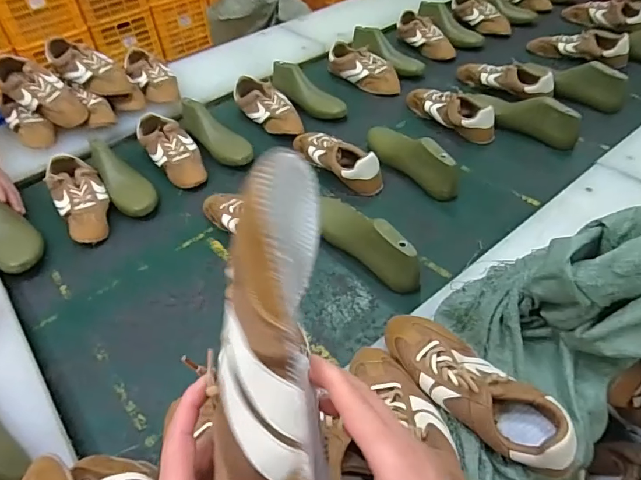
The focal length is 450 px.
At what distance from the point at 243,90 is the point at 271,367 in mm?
1072

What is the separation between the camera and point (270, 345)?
241 mm

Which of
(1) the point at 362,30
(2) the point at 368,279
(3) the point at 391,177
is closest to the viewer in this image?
(2) the point at 368,279

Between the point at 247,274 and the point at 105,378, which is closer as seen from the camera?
the point at 247,274

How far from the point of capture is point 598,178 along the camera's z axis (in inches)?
34.77

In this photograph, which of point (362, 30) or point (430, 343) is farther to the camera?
point (362, 30)

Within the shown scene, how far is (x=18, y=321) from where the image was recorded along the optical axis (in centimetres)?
74.9

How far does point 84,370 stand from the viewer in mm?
709

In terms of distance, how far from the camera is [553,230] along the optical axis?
2.562 feet

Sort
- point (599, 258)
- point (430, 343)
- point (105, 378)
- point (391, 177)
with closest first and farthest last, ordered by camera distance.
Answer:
1. point (599, 258)
2. point (430, 343)
3. point (105, 378)
4. point (391, 177)

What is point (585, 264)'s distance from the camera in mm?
527

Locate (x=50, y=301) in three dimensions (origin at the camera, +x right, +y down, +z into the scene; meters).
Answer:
(-0.480, 0.109, 0.809)

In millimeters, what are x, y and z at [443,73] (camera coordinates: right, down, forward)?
(361, -488, 1333)

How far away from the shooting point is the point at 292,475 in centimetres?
25.0

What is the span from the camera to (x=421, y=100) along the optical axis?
1138 millimetres

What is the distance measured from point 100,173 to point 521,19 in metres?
1.40

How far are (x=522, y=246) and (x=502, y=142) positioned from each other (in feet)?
1.26

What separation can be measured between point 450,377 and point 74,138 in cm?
99.8

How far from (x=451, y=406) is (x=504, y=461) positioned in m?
0.08

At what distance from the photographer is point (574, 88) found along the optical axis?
45.13 inches

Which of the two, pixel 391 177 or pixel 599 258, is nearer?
pixel 599 258

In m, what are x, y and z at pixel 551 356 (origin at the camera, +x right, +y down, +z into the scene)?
(0.309, 0.155, 0.608)

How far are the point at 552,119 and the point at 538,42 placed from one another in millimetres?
481
